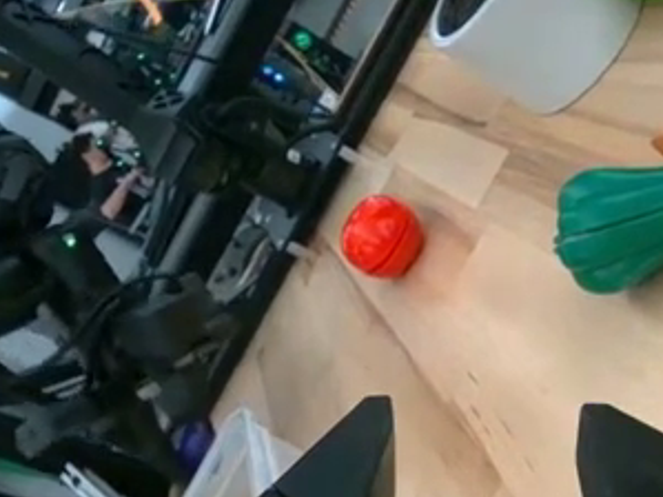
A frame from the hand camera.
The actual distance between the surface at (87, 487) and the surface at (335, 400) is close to 394 mm.
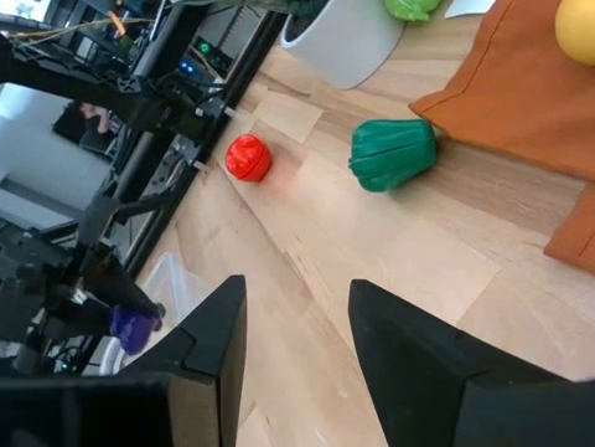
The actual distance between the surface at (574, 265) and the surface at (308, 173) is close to 254 mm.
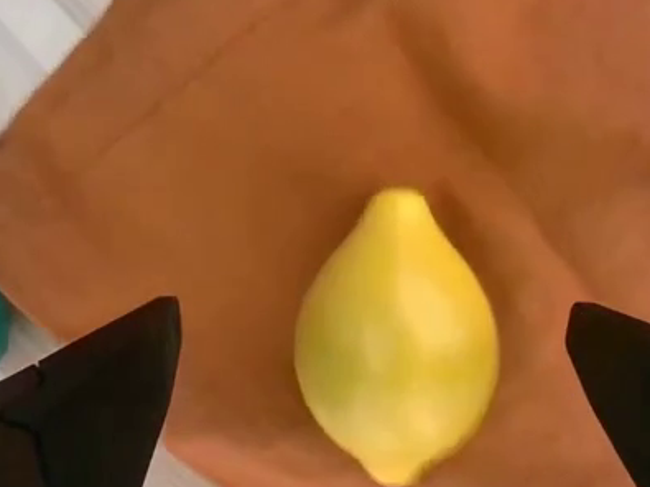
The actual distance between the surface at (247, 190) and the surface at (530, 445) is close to 101 mm.
